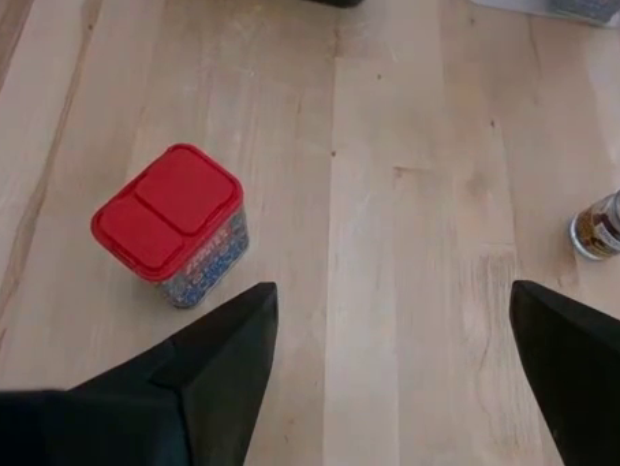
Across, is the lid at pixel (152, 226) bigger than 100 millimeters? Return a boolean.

false

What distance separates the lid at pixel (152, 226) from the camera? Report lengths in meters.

around 0.21 meters

